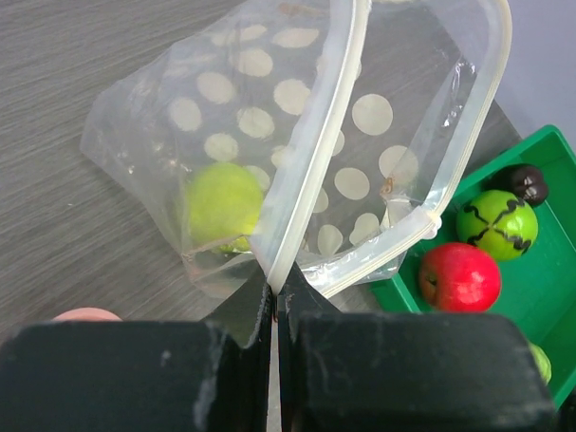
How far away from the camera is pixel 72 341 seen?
3.3 centimetres

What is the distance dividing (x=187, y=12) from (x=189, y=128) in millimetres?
152

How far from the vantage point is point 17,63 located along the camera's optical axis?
326mm

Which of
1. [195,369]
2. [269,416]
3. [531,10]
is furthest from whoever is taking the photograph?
[531,10]

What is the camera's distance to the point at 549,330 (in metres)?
0.480

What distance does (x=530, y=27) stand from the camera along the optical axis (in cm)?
53.3

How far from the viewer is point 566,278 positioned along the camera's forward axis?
0.521m

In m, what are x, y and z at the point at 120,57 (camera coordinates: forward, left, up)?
(0.363, 0.166, 0.156)

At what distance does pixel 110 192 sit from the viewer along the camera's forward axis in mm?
327

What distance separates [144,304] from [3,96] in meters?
0.216

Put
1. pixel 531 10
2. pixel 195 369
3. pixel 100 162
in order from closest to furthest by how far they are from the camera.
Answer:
pixel 195 369
pixel 100 162
pixel 531 10

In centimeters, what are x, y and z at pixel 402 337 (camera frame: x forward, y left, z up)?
(3.3, -1.0, -1.1)

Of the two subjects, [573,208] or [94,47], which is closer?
[94,47]

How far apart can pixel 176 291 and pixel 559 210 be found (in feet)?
1.778

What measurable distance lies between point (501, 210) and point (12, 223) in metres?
0.468

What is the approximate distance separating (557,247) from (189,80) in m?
0.543

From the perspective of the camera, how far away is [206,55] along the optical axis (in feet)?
1.287

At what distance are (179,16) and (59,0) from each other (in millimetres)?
114

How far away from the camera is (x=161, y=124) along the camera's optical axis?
1.152 ft

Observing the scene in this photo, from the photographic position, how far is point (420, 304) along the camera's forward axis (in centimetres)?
41.0

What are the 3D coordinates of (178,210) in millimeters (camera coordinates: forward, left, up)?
(335, 98, 5)

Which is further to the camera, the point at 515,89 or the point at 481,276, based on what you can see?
the point at 515,89

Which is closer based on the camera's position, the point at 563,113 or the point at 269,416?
the point at 269,416
